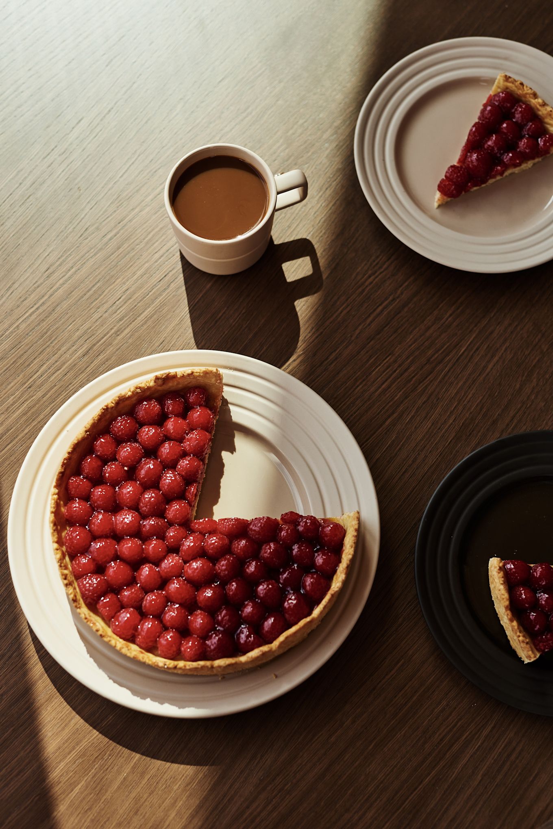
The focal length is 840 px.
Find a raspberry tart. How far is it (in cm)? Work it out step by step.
Position in the image: (180, 553)
Edge pixels: (83, 431), (287, 647)
Size in the image = sqrt((287 - 83)**2 + (647 - 431)**2) = 297 px
True size ~ 21.9 cm
Distance = focal length * true size / size in the image = 840 * 21.9 / 297 = 61.9 cm
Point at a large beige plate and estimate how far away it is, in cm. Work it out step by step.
Position in the image: (236, 482)
Edge pixels: (52, 654), (336, 415)
Size in the image = sqrt((336 - 52)**2 + (654 - 415)**2) = 371 px
True size ~ 28.8 cm
Distance = focal length * true size / size in the image = 840 * 28.8 / 371 = 65.2 cm
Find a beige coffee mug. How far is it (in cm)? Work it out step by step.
Position in the image: (244, 242)
Edge pixels: (190, 262), (291, 171)
Size in the image = sqrt((291 - 190)**2 + (262 - 171)**2) = 136 px
True size ~ 10.7 cm
Distance = focal length * true size / size in the image = 840 * 10.7 / 136 = 66.1 cm
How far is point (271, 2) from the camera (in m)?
0.77
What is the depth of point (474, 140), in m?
0.72
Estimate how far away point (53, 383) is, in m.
0.70
